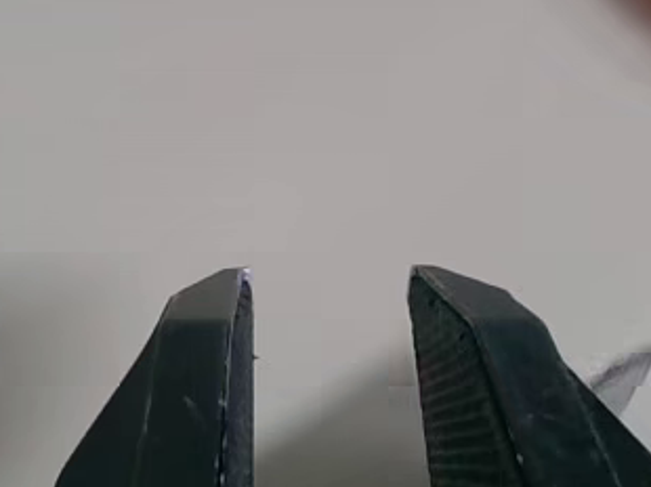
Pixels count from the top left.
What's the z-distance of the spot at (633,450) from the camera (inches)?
2.7 in

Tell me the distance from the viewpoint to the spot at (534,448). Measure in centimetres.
6.7 cm

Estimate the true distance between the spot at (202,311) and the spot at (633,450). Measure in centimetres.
4.0 cm

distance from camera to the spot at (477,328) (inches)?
3.1 in

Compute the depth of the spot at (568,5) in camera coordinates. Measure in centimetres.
28.9 cm

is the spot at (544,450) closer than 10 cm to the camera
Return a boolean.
true

